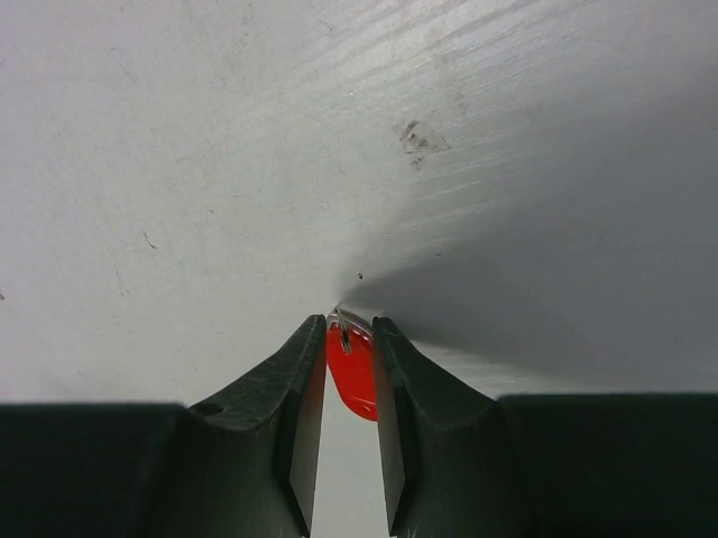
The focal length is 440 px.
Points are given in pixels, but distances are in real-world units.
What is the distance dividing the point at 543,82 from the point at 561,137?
1.2 cm

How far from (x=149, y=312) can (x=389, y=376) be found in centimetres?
19.4

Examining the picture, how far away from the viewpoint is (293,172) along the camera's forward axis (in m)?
0.14

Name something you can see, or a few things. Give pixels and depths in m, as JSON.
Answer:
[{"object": "red key", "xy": [355, 381], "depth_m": 0.171}]

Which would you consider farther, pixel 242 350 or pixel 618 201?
pixel 242 350

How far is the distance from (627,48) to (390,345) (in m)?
0.08

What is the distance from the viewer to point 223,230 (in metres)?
0.17

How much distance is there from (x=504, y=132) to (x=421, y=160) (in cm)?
2.2

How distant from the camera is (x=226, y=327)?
20.9cm

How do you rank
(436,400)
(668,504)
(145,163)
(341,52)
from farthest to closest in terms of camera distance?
(145,163) > (341,52) > (436,400) > (668,504)

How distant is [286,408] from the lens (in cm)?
7.2

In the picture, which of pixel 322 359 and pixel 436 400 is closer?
pixel 436 400

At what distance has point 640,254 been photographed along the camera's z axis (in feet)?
0.32

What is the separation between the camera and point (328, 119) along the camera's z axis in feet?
0.39

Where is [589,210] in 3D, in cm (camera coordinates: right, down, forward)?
(5.2, -1.3, 9.8)

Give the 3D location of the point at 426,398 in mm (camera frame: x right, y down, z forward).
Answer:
(12, 23, 76)

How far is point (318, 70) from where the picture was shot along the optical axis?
0.11 m

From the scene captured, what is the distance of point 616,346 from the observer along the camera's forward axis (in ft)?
0.37
